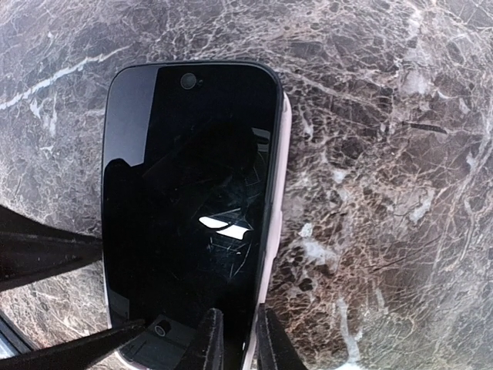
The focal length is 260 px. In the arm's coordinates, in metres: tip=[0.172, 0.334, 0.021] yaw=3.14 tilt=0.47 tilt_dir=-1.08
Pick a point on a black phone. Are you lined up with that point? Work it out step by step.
Black phone: pixel (196, 148)
Where the gripper would land: (247, 304)
Error right in the picture: about -0.013 m
Error up in the picture: about 0.065 m
Picture right, in the arm's axes = (cos(yaw), sin(yaw)) = (cos(3.14), sin(3.14)) = (-1.000, 0.002)
Picture up, in the arm's axes = (-sin(yaw), cos(yaw)) = (-0.002, -1.000)
Move = error right * picture right + error up * picture up = -0.013 * (-1.000, 0.002) + 0.065 * (-0.002, -1.000) = (0.013, -0.065) m
Goal = tip + move = (0.172, 0.334) + (0.013, -0.065) = (0.185, 0.269) m
Distance to move = sqrt(0.013^2 + (-0.065)^2) = 0.066 m
Lined up (within 0.02 m)? 0.066 >= 0.02, so no
